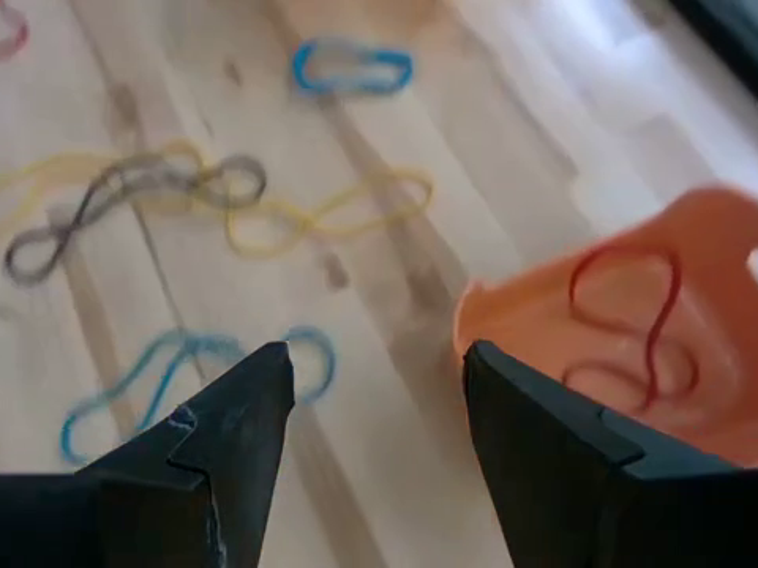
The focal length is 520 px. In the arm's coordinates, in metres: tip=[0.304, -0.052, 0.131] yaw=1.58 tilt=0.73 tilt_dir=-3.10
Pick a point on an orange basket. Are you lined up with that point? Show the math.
Orange basket: at (741, 392)
Spot straight below the gripper: (369, 426)
Offset right in the picture ≈ 0.173 m
Offset up in the picture ≈ 0.013 m
Picture right, in the arm's axes = (cos(yaw), sin(yaw)) = (cos(1.58), sin(1.58)) = (-0.009, 1.000)
Picture up, in the arm's axes = (-sin(yaw), cos(yaw)) = (-1.000, -0.009)
Move = offset right · picture right + offset up · picture up = 0.173 · (-0.009, 1.000) + 0.013 · (-1.000, -0.009) = (-0.015, 0.173) m
Goal = tip + move = (0.304, -0.052) + (-0.015, 0.173) = (0.289, 0.121) m
Distance to move = √((-0.015)² + 0.173²) = 0.174 m
Lined up (within 0.02 m)? 0.174 ≥ 0.02, so no
